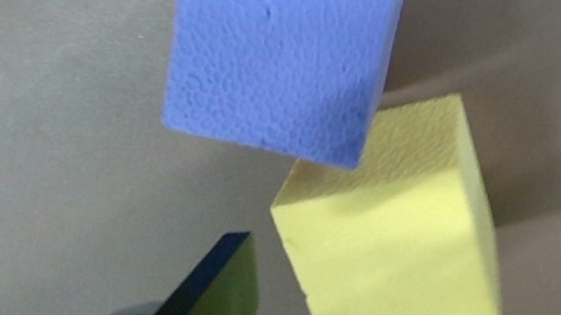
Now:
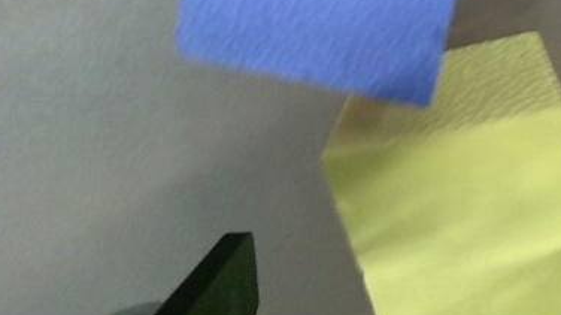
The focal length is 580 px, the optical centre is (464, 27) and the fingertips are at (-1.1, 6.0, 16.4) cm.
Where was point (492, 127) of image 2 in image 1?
[402, 184]
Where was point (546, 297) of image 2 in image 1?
out of view
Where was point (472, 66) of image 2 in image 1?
[401, 126]
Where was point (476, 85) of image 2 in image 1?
[399, 145]
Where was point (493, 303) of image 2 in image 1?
out of view
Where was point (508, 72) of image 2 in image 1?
[425, 134]
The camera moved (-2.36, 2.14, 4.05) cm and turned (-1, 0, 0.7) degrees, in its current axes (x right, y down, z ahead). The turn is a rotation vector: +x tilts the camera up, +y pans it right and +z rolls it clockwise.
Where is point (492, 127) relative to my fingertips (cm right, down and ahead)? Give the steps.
Match in image 1: (402, 184)
Lens distortion: small
Corrected for the turn = (402, 184) rotated by (1, 0, -0.7) degrees = (404, 174)
Shift in x = 404 - 492 = -88 px
Pixels from centre = 404 - 464 = -60 px
Depth = (focal length * move right - pixels from centre * move ahead) / shift = (580 * (-2.36) - (-60) * 4.05) / (-88) = (-1368.8 - (-243)) / (-88) = -1125.8 / (-88) = 12.8 cm
Right of the camera = (x - centre x) * depth / focal length = (492 - 464) * 12.8 / 580 = 0.6 cm
Down from the camera = (y - centre y) * depth / focal length = (127 - 27) * 12.8 / 580 = 2.2 cm
From the fingertips = (right, down, depth) - fingertips = (0.6, 2.2, 12.8) - (-1.1, 6.0, 16.4) = (1.7, -3.8, -3.6) cm
Between the fingers? no
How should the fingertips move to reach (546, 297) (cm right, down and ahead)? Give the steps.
Match in image 1: out of view, so can't triangulate
Estimated depth ~ 14.5 cm
Right of the camera = (x - centre x) * depth / focal length = (546 - 464) * 14.5 / 580 = 2.0 cm
Down from the camera = (y - centre y) * depth / focal length = (297 - 27) * 14.5 / 580 = 6.8 cm
From the fingertips = (right, down, depth) - fingertips = (2.0, 6.8, 14.5) - (-1.1, 6.0, 16.4) = (3.1, 0.8, -1.9) cm
Between the fingers? maybe
